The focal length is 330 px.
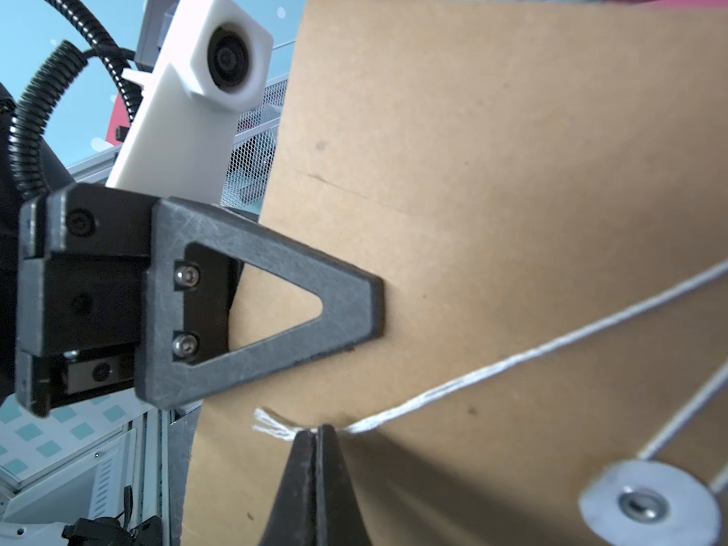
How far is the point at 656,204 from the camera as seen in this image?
0.230ft

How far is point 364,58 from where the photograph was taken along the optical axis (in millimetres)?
82

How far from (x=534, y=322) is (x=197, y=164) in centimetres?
12.7

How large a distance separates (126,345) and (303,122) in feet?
0.307

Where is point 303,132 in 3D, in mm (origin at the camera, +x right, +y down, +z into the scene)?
(-17, -37, 91)

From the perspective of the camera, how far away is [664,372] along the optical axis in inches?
2.94

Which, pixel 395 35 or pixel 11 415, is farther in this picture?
pixel 11 415

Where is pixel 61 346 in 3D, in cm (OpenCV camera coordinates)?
(-8.9, 2.0, 8.6)

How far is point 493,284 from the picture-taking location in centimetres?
8.1

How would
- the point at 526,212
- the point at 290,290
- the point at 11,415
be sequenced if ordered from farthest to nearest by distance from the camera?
the point at 11,415
the point at 290,290
the point at 526,212

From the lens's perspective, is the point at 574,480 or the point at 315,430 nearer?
the point at 574,480

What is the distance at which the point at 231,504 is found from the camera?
0.124 metres

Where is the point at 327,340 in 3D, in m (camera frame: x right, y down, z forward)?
(-0.010, 0.017, 0.088)

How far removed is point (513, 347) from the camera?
8.3 centimetres

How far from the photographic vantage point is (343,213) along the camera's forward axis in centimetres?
9.0

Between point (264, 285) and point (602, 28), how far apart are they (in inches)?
3.75

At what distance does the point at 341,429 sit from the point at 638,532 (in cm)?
6.7

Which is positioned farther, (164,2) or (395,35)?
(164,2)

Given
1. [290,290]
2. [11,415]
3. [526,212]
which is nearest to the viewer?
[526,212]

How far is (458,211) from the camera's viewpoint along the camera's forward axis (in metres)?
0.081

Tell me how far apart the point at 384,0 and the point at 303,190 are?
0.046 metres

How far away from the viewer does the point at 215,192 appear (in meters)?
0.138

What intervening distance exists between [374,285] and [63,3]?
172 mm
